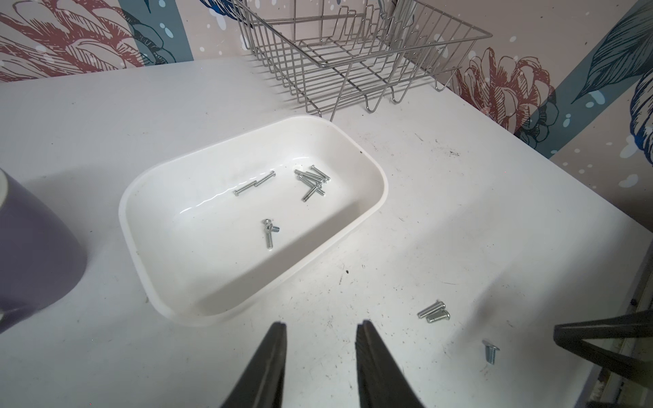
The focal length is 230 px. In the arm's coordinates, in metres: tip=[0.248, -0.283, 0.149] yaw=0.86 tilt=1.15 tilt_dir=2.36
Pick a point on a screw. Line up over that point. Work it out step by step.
Screw: at (438, 305)
Going straight down, the gripper lands at: (298, 364)
Offset right in the picture: about 0.151 m
Offset up in the picture: about 0.053 m
Picture right, in the arm's axes = (cos(yaw), sin(yaw)) = (cos(0.86), sin(0.86)) = (0.652, 0.758)
Picture up, in the arm's axes = (-sin(yaw), cos(yaw)) = (-0.758, 0.652)
Move = offset right * picture right + offset up * picture up = 0.151 * (0.652, 0.758) + 0.053 * (-0.758, 0.652) = (0.058, 0.149) m
Goal = tip + move = (0.248, -0.283) + (0.058, 0.149) = (0.306, -0.134) m
Length of the move = sqrt(0.058^2 + 0.149^2) = 0.160 m
Lined up already (within 0.02 m)? 0.160 >= 0.02, so no
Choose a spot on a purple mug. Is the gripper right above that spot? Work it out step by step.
Purple mug: at (53, 276)
Going straight down, the gripper lands at: (298, 364)
Offset right in the picture: about -0.205 m
Offset up in the picture: about 0.050 m
Picture right, in the arm's axes = (cos(yaw), sin(yaw)) = (cos(0.86), sin(0.86)) = (0.652, 0.758)
Picture up, in the arm's axes = (-sin(yaw), cos(yaw)) = (-0.758, 0.652)
Move = offset right * picture right + offset up * picture up = -0.205 * (0.652, 0.758) + 0.050 * (-0.758, 0.652) = (-0.172, -0.123) m
Goal = tip + move = (0.248, -0.283) + (-0.172, -0.123) = (0.076, -0.406) m
Length of the move = sqrt((-0.172)^2 + (-0.123)^2) = 0.211 m
Lined up (within 0.02 m)? 0.211 >= 0.02, so no
